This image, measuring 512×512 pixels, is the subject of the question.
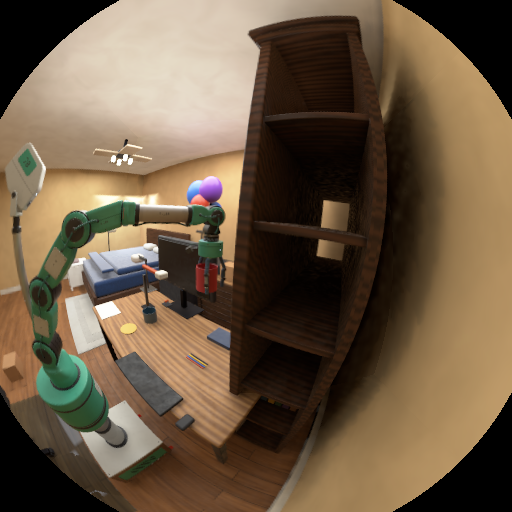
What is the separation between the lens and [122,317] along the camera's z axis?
3.991 ft

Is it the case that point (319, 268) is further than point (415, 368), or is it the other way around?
point (319, 268)

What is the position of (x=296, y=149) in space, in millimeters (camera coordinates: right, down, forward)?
(193, -507, 711)

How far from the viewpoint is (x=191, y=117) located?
1637 mm

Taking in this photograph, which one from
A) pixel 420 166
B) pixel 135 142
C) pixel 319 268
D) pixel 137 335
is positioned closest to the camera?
pixel 420 166

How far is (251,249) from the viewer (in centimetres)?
59.5

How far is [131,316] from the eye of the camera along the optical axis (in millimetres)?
1273

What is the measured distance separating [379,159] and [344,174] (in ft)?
2.220

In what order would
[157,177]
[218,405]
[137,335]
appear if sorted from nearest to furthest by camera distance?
[218,405], [137,335], [157,177]

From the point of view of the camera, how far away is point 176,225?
392.7 centimetres

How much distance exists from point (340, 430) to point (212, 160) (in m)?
4.178

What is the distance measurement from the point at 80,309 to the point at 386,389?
4.028 meters

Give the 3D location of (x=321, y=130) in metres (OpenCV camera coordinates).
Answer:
(0.237, -0.454, 0.488)

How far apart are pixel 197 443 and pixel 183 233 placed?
146.33 inches

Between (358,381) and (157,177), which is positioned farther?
(157,177)

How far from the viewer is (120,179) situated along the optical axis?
12.609 ft

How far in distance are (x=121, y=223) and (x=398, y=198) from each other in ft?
4.385

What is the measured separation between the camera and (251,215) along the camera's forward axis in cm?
55.8

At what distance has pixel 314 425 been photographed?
3.087ft

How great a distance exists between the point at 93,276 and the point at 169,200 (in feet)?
8.694

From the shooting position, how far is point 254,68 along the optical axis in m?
0.825

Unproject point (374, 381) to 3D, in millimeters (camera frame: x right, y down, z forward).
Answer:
(540, 572, 519)

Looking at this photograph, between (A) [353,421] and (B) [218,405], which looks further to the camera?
(B) [218,405]
